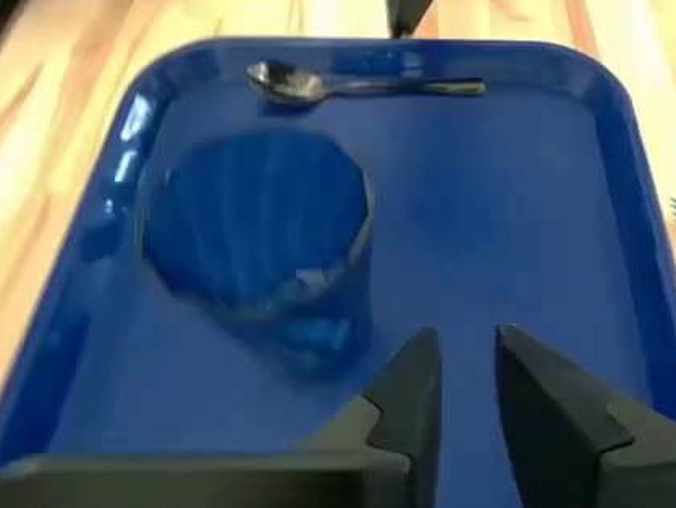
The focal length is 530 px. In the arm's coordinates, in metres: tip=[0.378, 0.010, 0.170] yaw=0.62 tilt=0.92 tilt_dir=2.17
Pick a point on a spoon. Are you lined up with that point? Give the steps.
Spoon: pixel (291, 84)
Where the gripper would land if lowered straight down: (430, 489)
Offset right in the picture ≈ -0.097 m
Offset up in the picture ≈ 0.267 m
Picture right, in the arm's axes = (cos(yaw), sin(yaw)) = (cos(0.62), sin(0.62)) = (0.814, 0.581)
Picture up, in the arm's axes = (-sin(yaw), cos(yaw)) = (-0.581, 0.814)
Move = offset right · picture right + offset up · picture up = -0.097 · (0.814, 0.581) + 0.267 · (-0.581, 0.814) = (-0.234, 0.161) m
Goal = tip + move = (0.378, 0.010) + (-0.234, 0.161) = (0.144, 0.171) m
Distance to move = √((-0.234)² + 0.161²) = 0.284 m
Lined up (within 0.02 m)? 0.284 ≥ 0.02, so no
